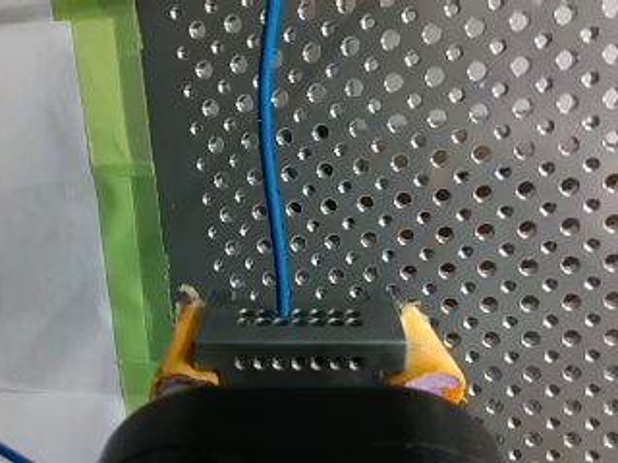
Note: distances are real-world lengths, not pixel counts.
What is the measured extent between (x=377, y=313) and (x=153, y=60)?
0.825 feet

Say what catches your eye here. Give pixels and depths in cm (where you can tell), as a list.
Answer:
- connector [300, 352]: 11.0 cm
- table [505, 207]: 30.6 cm
- cable [271, 174]

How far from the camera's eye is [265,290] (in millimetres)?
341

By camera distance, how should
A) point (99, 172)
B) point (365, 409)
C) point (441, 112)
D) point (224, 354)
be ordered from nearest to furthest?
point (365, 409) < point (224, 354) < point (441, 112) < point (99, 172)

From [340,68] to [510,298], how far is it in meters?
0.150

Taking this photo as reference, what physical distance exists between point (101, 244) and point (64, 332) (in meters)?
0.074

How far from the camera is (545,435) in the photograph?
0.327 meters

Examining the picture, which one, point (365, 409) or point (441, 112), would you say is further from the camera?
point (441, 112)

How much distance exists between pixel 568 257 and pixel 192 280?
21.0 centimetres

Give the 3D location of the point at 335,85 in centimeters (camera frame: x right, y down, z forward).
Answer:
(1.3, -7.6, 30.5)

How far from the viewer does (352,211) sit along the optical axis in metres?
0.319

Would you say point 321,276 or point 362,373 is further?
point 321,276

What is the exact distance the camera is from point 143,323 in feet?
1.194

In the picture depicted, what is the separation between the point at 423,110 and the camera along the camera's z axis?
0.980 feet

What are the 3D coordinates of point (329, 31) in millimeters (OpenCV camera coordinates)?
(10, -101, 299)

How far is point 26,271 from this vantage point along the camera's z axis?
0.382 metres

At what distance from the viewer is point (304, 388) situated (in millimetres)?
84

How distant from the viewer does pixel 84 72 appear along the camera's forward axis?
33.1 centimetres
